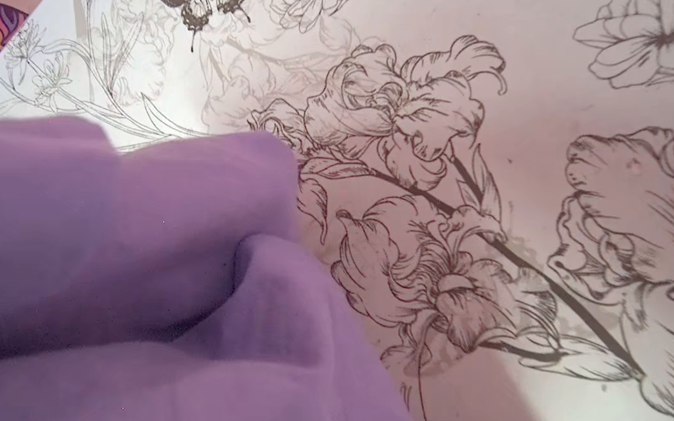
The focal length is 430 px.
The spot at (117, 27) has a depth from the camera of 0.325 m.
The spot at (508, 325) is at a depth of 0.211 m.
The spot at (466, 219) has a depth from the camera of 0.228 m.
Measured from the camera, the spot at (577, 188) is 0.219 m away.
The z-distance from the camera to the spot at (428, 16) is 0.260 m.
